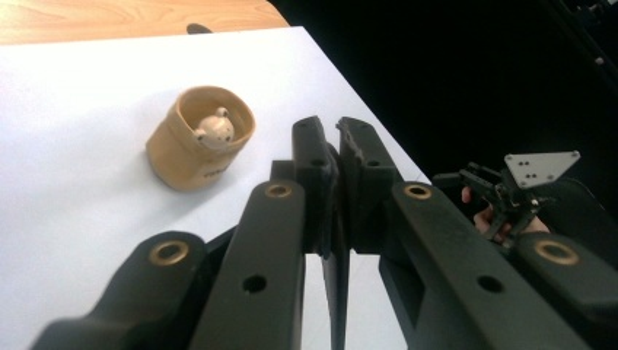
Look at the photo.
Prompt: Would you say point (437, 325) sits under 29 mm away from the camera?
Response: no

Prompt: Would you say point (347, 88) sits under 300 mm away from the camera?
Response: no

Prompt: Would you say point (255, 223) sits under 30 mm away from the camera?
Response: no

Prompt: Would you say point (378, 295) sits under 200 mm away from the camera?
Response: no

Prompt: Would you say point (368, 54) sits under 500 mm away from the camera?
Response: no

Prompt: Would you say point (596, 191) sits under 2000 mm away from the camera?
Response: yes

